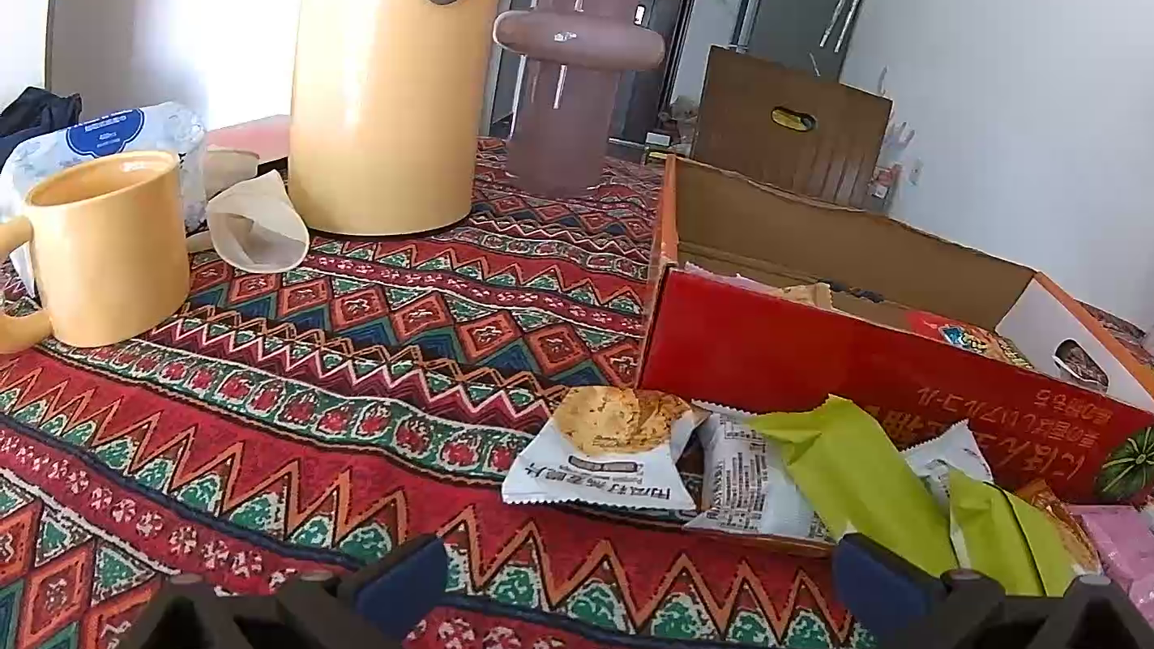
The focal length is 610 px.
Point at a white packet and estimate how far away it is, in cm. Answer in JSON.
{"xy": [551, 470], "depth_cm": 20.1}
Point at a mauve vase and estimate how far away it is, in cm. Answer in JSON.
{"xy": [578, 38], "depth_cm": 42.2}
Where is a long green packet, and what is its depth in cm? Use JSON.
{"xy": [839, 455], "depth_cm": 19.3}
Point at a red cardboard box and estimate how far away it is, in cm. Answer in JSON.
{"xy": [731, 345], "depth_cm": 23.3}
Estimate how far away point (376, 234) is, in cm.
35.5
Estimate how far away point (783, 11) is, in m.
2.535
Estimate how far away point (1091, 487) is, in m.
0.265
